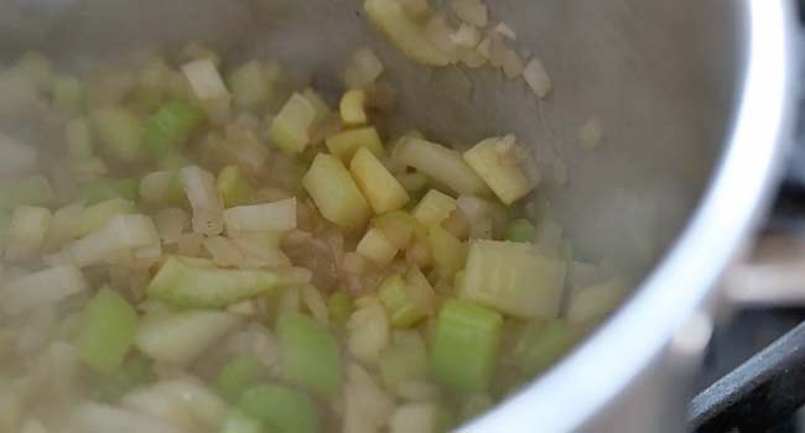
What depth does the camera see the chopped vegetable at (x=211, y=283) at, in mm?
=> 279
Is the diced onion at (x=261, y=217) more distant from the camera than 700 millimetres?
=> no
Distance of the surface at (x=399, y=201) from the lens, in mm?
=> 286
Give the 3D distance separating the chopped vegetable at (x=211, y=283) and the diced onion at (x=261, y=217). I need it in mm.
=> 14
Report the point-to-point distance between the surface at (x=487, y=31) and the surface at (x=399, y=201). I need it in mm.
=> 30
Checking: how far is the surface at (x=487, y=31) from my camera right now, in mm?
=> 284
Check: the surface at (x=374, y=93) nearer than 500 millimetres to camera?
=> yes
